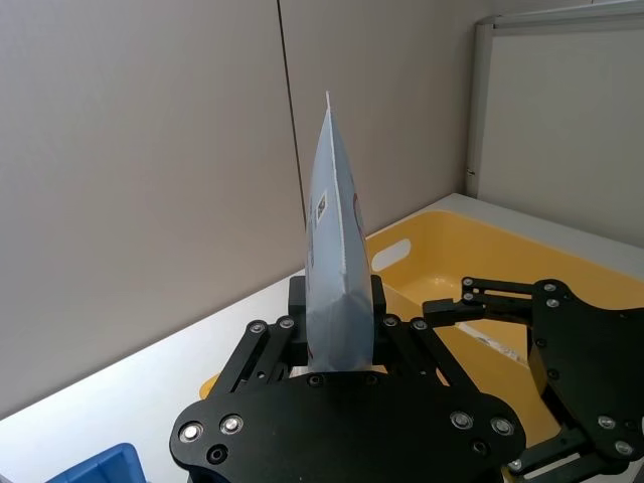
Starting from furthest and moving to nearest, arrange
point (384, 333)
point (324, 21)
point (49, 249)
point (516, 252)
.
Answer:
point (324, 21)
point (516, 252)
point (49, 249)
point (384, 333)

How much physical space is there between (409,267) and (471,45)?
52.7 centimetres

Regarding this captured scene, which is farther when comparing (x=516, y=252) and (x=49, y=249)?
(x=516, y=252)

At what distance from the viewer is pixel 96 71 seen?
39.8 centimetres

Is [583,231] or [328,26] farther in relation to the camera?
[583,231]

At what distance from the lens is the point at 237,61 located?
0.500 m

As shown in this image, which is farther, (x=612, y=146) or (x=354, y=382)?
(x=612, y=146)

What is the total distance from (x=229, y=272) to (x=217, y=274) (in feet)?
0.073

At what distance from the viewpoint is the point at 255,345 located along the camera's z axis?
14.6 cm

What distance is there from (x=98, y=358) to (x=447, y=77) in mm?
792

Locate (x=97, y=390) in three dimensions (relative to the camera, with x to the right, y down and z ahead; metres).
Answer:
(-0.281, 0.187, 0.494)

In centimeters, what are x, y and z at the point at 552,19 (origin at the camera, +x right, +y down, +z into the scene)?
(40.7, -39.1, 68.6)

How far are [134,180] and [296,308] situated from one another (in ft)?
1.244

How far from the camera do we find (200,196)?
1.745ft

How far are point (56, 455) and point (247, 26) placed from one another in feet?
1.769

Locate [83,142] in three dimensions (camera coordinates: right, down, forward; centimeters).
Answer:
(-25.0, -10.5, 41.2)

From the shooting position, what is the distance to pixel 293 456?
0.100m

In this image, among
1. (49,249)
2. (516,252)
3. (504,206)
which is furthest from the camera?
(504,206)

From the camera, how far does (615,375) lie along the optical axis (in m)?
0.167

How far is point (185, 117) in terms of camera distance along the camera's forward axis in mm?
481

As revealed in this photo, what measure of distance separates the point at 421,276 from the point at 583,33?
1.621 ft

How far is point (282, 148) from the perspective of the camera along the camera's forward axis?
0.602 meters

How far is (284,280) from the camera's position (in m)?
0.708
